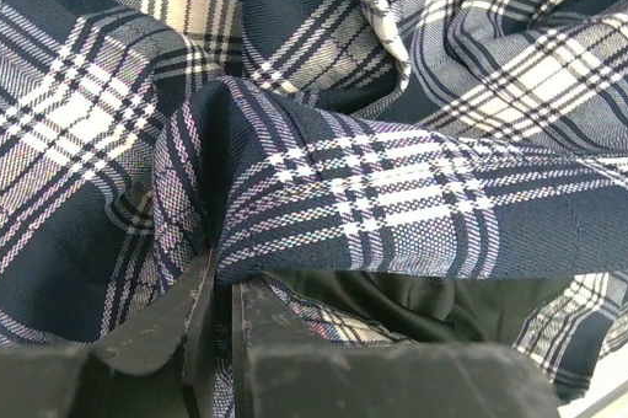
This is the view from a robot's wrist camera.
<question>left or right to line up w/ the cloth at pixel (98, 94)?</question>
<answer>left</answer>
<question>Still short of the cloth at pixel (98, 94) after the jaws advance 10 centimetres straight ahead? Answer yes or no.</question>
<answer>no</answer>
